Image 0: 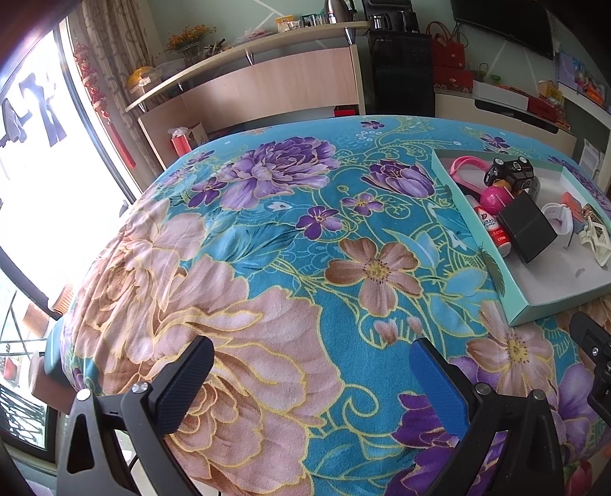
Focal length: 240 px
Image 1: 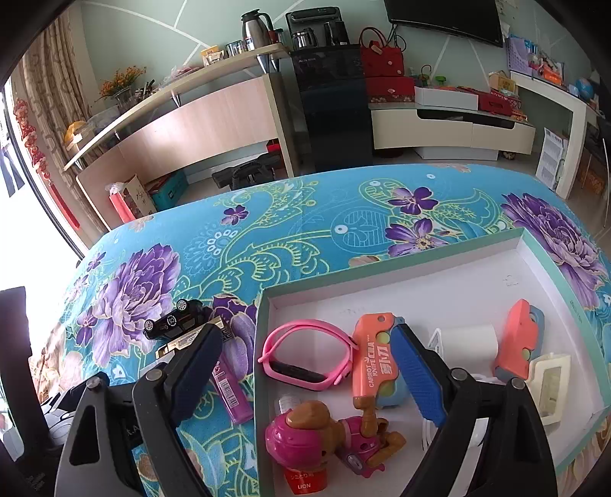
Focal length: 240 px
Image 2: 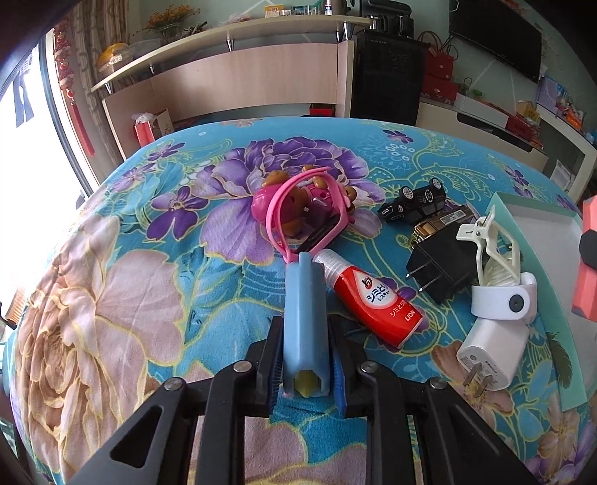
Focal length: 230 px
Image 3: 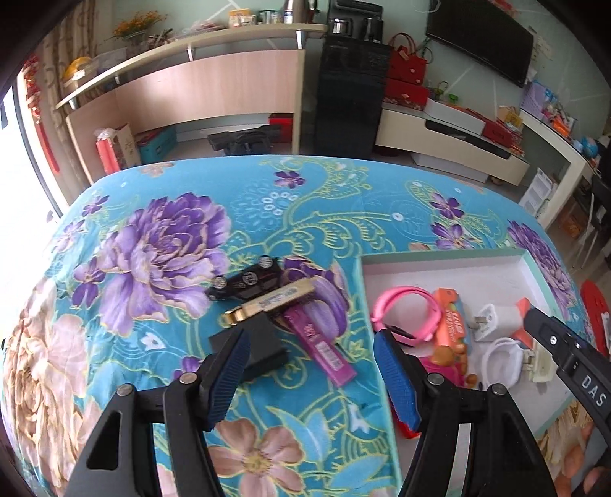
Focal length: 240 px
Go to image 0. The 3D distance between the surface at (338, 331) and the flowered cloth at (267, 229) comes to 13.3 centimetres.
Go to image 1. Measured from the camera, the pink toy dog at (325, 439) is 9.1 centimetres away.
